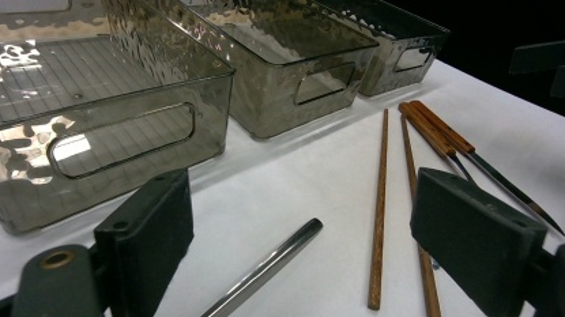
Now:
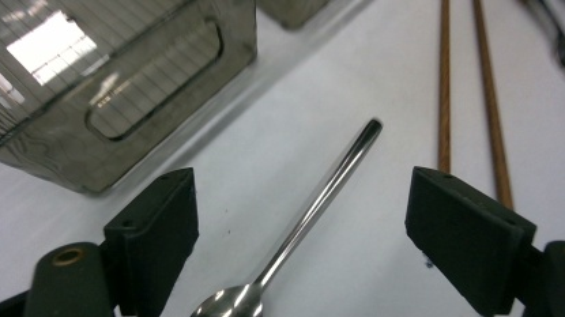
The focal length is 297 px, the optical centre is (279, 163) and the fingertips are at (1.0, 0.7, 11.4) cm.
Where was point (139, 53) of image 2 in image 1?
[117, 110]
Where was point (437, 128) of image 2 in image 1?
[372, 237]
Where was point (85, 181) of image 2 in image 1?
[14, 215]
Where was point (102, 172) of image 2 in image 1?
[39, 211]
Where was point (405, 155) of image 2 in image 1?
[340, 255]
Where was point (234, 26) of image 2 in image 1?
[207, 121]
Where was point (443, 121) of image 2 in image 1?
[377, 230]
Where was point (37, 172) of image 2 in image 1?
out of view
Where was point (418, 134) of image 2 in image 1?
[354, 238]
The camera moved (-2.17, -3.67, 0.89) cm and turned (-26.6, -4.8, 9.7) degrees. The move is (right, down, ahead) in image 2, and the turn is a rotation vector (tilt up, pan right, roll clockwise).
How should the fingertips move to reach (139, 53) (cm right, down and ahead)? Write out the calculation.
Match in image 1: (117, 110)
Lens distortion: small
Without the rotation = (117, 110) rotated by (26.6, 4.8, -9.7) degrees = (101, -17)
Shift in y = -17 - 53 = -70 px
Pixels from centre = -17 - 163 = -180 px
Depth = (focal length * move down - pixels from centre * move ahead) / shift = (297 * (-3.67) - (-180) * 0.89) / (-70) = (-1089.99 - (-160.2)) / (-70) = -929.79 / (-70) = 13.3 cm
Right of the camera = (x - centre x) * depth / focal length = (139 - 279) * 13.3 / 297 = -6.3 cm
Down from the camera = (y - centre y) * depth / focal length = (53 - 163) * 13.3 / 297 = -4.9 cm
Offset = (right, down, depth) - fingertips = (-6.3, -4.9, 13.3) - (1.0, 0.7, 11.4) = (-7.3, -5.6, 1.9) cm
If I closed now, would that point be between the fingertips? no
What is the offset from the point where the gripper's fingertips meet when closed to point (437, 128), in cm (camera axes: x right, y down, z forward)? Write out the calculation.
Match in image 1: (372, 237)
Lens distortion: small
Without the rotation = (372, 237) rotated by (26.6, 4.8, -9.7) degrees = (401, 77)
Shift in y = 77 - 128 = -51 px
Pixels from centre = 77 - 163 = -86 px
Depth = (focal length * move down - pixels from centre * move ahead) / shift = (297 * (-3.67) - (-86) * 0.89) / (-51) = (-1089.99 - (-76.54)) / (-51) = -1013.45 / (-51) = 19.9 cm
Right of the camera ≈ 10.8 cm
Down from the camera ≈ -2.4 cm
Offset = (right, down, depth) - fingertips = (10.8, -2.4, 19.9) - (1.0, 0.7, 11.4) = (9.8, -3.1, 8.5) cm
If I closed now, would that point be between the fingertips? no
